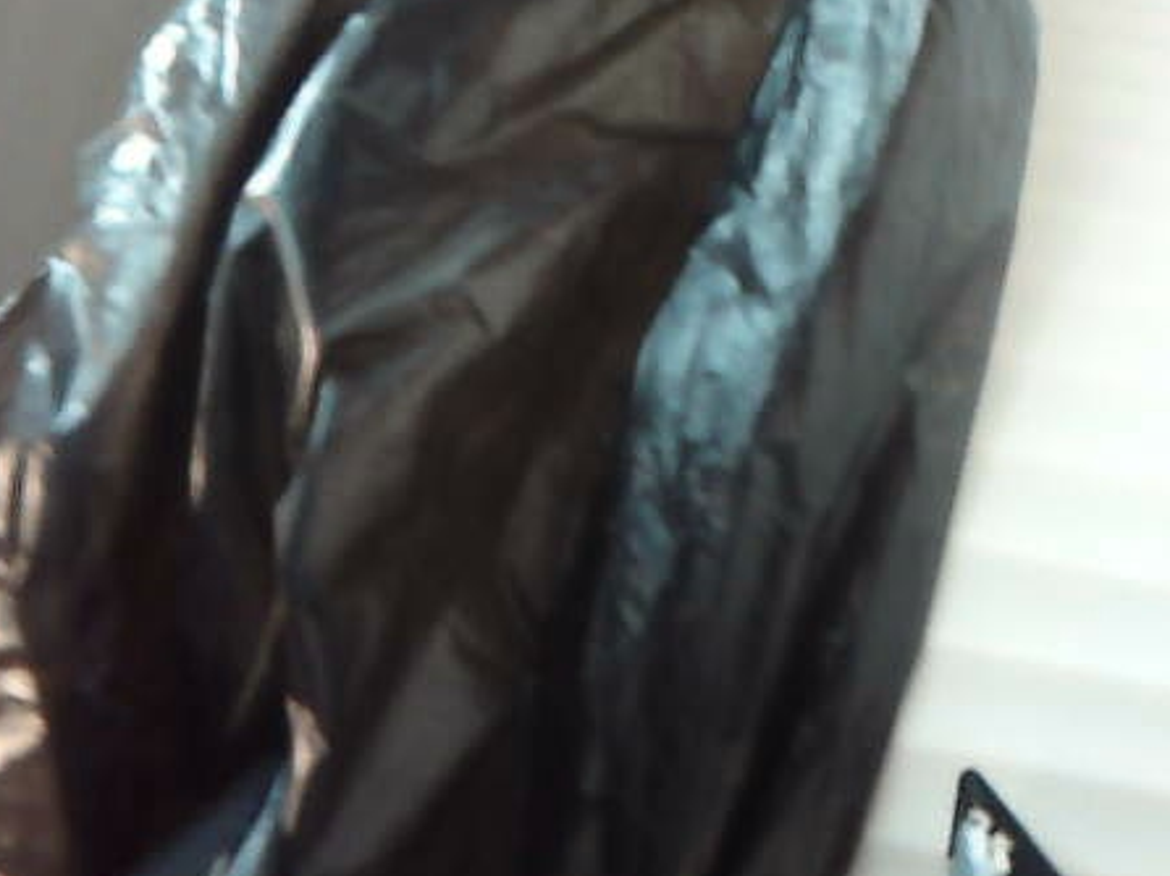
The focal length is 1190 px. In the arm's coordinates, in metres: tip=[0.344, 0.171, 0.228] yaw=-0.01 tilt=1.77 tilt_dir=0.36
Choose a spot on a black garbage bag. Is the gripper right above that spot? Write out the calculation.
Black garbage bag: at (434, 510)
Spot straight below the gripper: (625, 788)
Offset right in the picture ≈ 0.016 m, after correcting for the viewing angle (in raw pixels, the point is left of the landing spot)
Offset up in the picture ≈ -0.009 m, after correcting for the viewing angle (in raw pixels, the point is above the landing spot)
Picture right, in the arm's axes = (cos(yaw), sin(yaw)) = (cos(-0.01), sin(-0.01)) = (1.000, -0.010)
Picture up, in the arm's axes = (-sin(yaw), cos(yaw)) = (0.010, 1.000)
Move = offset right × picture right + offset up × picture up = 0.016 × (1.000, -0.010) + (-0.009) × (0.010, 1.000) = (0.016, -0.009) m
Target = tip + move = (0.344, 0.171) + (0.016, -0.009) = (0.360, 0.162) m
Length of the move = √(0.016² + (-0.009)²) = 0.018 m
Lined up (within 0.02 m)? 0.018 < 0.02, so yes
